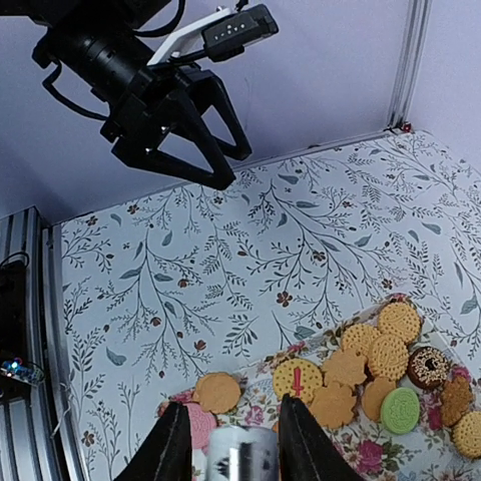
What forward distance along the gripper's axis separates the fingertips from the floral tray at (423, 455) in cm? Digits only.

6.6

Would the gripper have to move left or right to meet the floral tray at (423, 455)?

right

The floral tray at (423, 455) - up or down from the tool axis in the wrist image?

down

